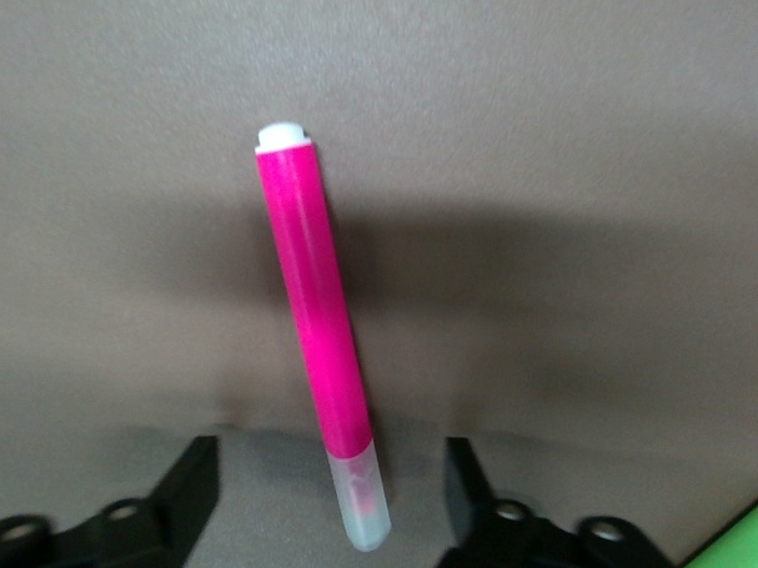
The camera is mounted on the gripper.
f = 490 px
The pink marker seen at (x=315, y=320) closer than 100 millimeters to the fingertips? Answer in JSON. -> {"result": true}
